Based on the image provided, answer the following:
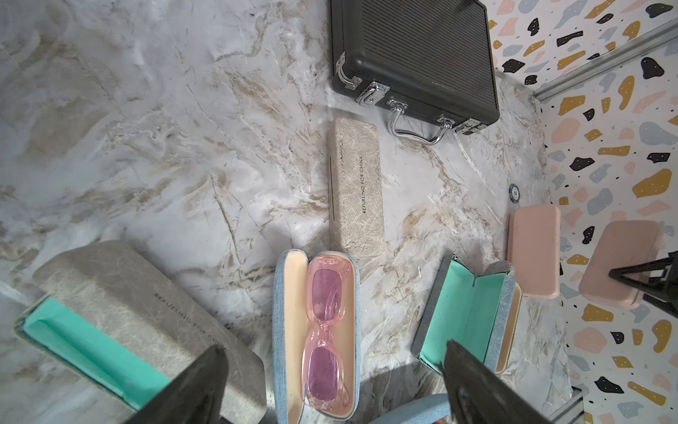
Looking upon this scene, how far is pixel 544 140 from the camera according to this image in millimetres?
648

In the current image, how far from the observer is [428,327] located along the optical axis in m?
0.342

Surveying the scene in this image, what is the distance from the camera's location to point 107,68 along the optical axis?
0.212m

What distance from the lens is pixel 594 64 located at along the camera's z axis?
55.8cm

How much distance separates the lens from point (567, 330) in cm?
60.3

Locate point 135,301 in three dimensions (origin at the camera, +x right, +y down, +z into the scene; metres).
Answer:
(-0.125, 0.047, 0.149)

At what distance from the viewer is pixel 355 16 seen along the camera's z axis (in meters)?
0.273

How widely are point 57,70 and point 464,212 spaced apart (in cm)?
52.4

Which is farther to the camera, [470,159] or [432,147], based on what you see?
[470,159]

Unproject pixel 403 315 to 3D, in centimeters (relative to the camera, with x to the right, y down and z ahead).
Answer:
(9.9, 12.7, 34.1)

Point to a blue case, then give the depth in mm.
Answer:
[280, 331], 211 mm

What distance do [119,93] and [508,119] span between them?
2.232 feet

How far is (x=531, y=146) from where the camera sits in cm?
58.2

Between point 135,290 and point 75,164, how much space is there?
4.97 inches

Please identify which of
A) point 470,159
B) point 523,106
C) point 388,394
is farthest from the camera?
point 523,106

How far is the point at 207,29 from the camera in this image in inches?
10.02

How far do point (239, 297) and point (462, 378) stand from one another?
21.8cm

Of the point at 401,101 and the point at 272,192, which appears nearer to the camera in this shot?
the point at 272,192
